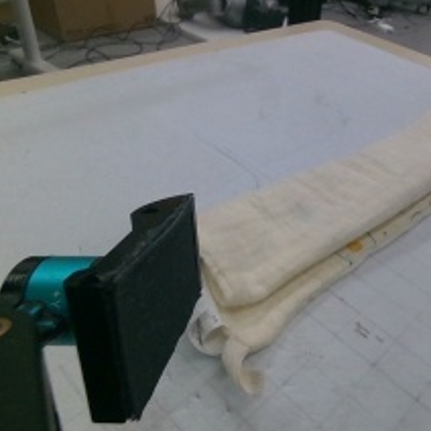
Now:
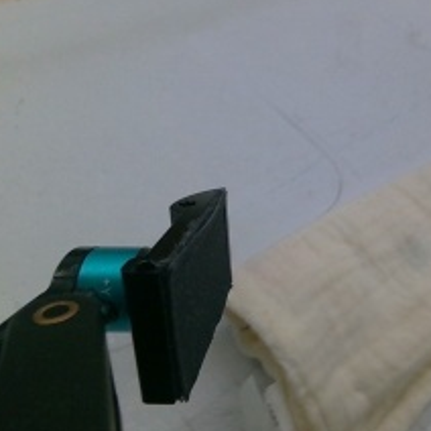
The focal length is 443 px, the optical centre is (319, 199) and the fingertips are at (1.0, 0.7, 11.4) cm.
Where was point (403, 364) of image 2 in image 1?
[288, 267]
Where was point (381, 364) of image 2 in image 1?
[274, 269]
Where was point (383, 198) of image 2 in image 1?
[281, 182]
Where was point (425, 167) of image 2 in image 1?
[315, 166]
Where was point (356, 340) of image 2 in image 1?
[258, 257]
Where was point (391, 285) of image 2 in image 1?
[284, 229]
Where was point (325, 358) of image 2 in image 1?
[235, 264]
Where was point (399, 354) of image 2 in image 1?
[286, 262]
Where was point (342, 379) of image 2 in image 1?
[248, 278]
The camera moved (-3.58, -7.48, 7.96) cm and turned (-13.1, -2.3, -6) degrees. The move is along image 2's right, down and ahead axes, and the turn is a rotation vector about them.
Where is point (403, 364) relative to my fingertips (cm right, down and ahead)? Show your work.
Same point in image 1: (288, 267)
Lens distortion: small
Without the rotation = (288, 267) rotated by (13.1, 2.3, 6) degrees = (304, 163)
Parallax in y = 163 − 364 = -201 px
Pixels from centre = 163 − 199 = -36 px
Depth = (focal length × move down − pixels from centre × move ahead) ÷ parallax = (443 × (-7.48) − (-36) × 7.96) ÷ (-201) = (-3313.64 − (-286.56)) ÷ (-201) = -3027.08 ÷ (-201) = 15.1 cm
Right of the camera = (x − centre x) × depth ÷ focal length = (403 − 319) × 15.1 ÷ 443 = 2.9 cm
Down from the camera = (y − centre y) × depth ÷ focal length = (364 − 199) × 15.1 ÷ 443 = 5.6 cm
From the fingertips = (right, down, depth) − fingertips = (2.9, 5.6, 15.1) − (1.0, 0.7, 11.4) = (1.9, 4.9, 3.7) cm
Would closing now pinch that exact spot? no
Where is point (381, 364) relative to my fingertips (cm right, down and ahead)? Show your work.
Same point in image 1: (274, 269)
Lens distortion: small
Without the rotation = (274, 269) rotated by (13.1, 2.3, 6) degrees = (291, 163)
Parallax in y = 163 − 364 = -201 px
Pixels from centre = 163 − 199 = -36 px
Depth = (focal length × move down − pixels from centre × move ahead) ÷ parallax = (443 × (-7.48) − (-36) × 7.96) ÷ (-201) = (-3313.64 − (-286.56)) ÷ (-201) = -3027.08 ÷ (-201) = 15.1 cm
Right of the camera = (x − centre x) × depth ÷ focal length = (381 − 319) × 15.1 ÷ 443 = 2.1 cm
Down from the camera = (y − centre y) × depth ÷ focal length = (364 − 199) × 15.1 ÷ 443 = 5.6 cm
From the fingertips = (right, down, depth) − fingertips = (2.1, 5.6, 15.1) − (1.0, 0.7, 11.4) = (1.1, 4.9, 3.7) cm
Would closing now pinch that exact spot? no
